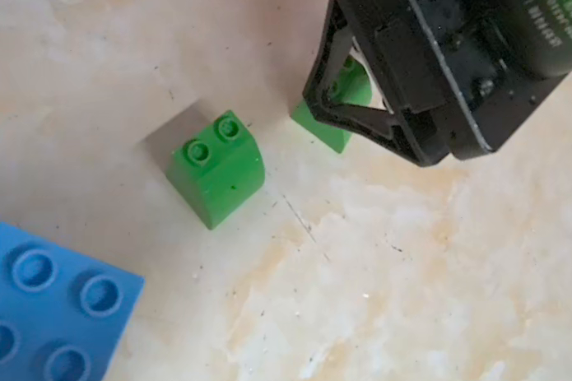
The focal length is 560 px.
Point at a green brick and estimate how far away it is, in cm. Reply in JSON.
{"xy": [215, 172], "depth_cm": 22.8}
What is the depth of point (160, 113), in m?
0.257
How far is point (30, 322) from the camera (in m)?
0.127
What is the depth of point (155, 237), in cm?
23.7
